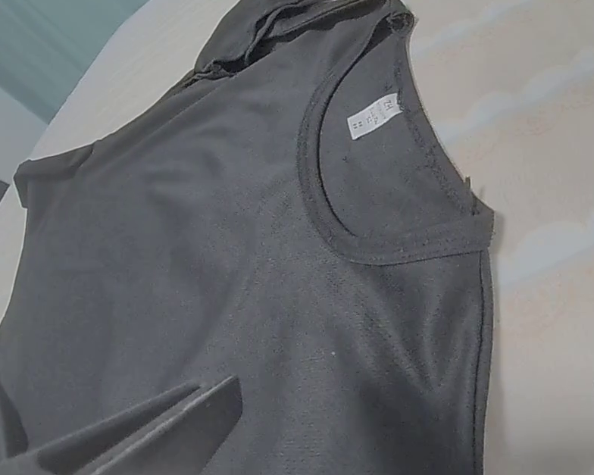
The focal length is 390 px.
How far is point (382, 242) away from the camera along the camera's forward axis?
161mm

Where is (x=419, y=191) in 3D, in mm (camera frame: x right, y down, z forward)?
(52, -19, 161)

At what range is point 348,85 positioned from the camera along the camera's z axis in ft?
0.76

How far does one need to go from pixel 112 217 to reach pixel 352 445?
307 mm

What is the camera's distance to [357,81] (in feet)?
0.74

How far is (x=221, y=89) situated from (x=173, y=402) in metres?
0.31

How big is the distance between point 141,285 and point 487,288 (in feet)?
0.74

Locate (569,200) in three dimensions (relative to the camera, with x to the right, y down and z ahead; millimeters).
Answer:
(95, -11, 115)

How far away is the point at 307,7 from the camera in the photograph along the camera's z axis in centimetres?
31.0

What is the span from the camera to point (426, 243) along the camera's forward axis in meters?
0.15

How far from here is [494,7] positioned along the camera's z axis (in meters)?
0.19

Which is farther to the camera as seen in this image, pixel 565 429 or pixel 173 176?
pixel 173 176

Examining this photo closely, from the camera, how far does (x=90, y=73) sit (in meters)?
1.13

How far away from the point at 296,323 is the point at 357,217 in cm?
5.4

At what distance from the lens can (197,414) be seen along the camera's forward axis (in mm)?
87

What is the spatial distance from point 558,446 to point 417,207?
4.06 inches

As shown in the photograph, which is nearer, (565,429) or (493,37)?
(565,429)

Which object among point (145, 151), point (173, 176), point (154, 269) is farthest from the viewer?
point (145, 151)

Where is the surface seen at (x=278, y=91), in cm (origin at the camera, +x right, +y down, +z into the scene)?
(-1.6, -10.5, 27.8)

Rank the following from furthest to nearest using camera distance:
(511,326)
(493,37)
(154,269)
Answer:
(154,269), (493,37), (511,326)

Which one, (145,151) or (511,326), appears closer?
(511,326)

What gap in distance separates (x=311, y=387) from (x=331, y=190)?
0.305 ft

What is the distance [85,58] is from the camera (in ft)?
6.46
